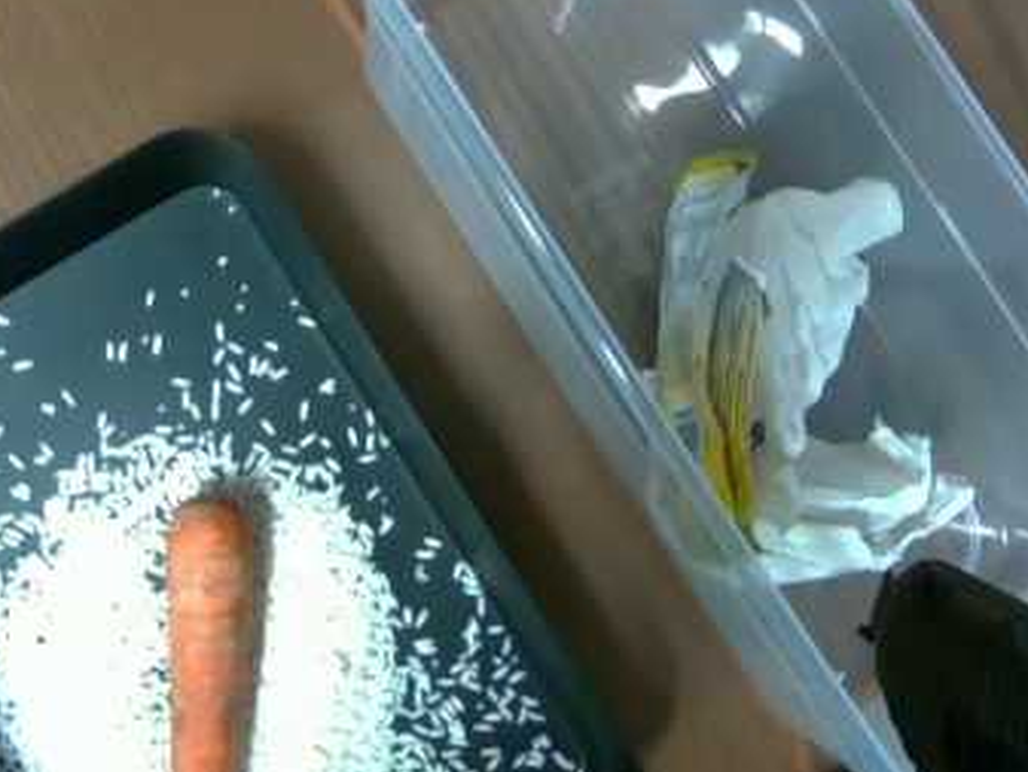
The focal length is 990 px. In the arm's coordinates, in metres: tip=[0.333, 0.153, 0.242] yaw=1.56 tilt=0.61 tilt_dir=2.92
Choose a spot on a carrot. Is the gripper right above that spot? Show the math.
Carrot: pixel (212, 572)
Going straight down, the gripper lands at: (294, 469)
Error right in the picture: about -0.026 m
Error up in the picture: about -0.031 m
Picture right, in the arm's axes = (cos(yaw), sin(yaw)) = (cos(1.56), sin(1.56)) = (0.011, 1.000)
Picture up, in the arm's axes = (-sin(yaw), cos(yaw)) = (-1.000, 0.011)
Move = error right * picture right + error up * picture up = -0.026 * (0.011, 1.000) + (-0.031) * (-1.000, 0.011) = (0.031, -0.026) m
Goal = tip + move = (0.333, 0.153) + (0.031, -0.026) = (0.364, 0.127) m
Distance to move = sqrt(0.031^2 + (-0.026)^2) = 0.040 m
Lined up (within 0.02 m)? 0.040 >= 0.02, so no
